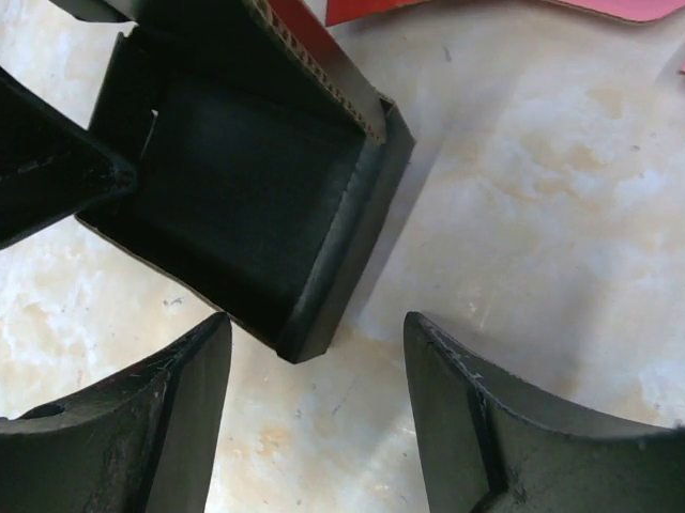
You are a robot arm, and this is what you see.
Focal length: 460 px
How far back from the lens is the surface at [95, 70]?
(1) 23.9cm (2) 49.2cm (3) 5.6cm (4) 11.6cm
(1)
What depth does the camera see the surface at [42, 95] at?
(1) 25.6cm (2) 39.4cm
(1)
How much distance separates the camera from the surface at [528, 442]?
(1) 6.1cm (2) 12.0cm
(1)
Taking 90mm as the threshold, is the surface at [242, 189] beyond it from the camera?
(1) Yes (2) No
(1)
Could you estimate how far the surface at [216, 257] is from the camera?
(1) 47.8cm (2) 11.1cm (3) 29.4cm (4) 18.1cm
(4)
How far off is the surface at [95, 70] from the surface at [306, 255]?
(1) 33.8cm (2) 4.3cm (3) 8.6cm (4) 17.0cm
(4)
